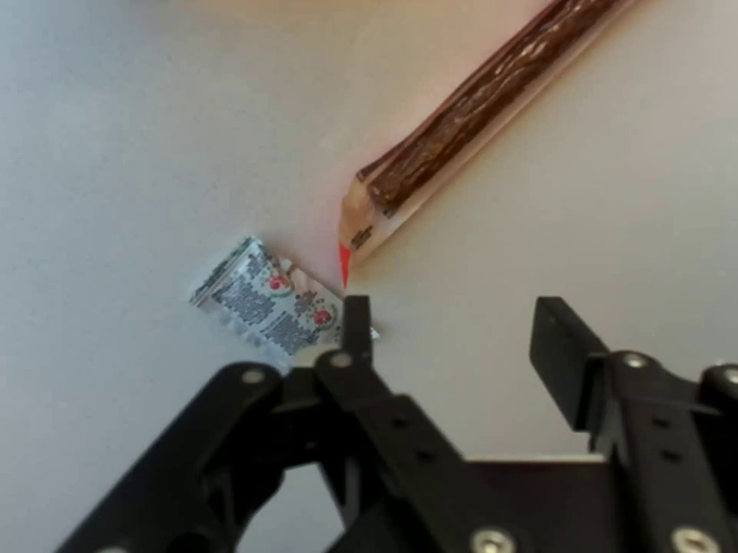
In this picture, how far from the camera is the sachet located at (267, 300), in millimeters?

226 millimeters

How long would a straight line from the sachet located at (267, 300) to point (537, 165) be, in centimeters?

13.3 centimeters

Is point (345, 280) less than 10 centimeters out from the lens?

no

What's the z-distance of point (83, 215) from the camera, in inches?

7.5 inches

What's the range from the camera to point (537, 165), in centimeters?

25.5 centimeters

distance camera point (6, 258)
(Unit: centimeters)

18.6 centimeters

